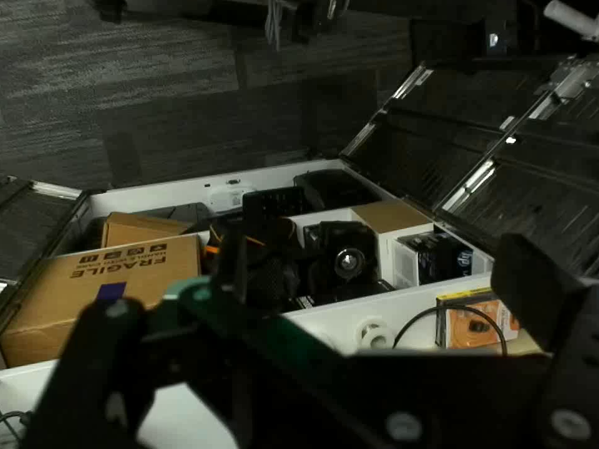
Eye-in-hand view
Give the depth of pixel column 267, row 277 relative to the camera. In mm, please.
I'd say 945 millimetres.

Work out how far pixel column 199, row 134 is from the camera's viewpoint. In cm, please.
Around 160.8 centimetres.

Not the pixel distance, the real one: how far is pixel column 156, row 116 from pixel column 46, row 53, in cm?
It comes to 37.7 centimetres.

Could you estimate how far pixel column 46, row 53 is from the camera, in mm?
It's about 1442 millimetres away.

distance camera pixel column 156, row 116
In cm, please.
Approximately 156.2 centimetres.

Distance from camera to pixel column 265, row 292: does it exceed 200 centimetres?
No

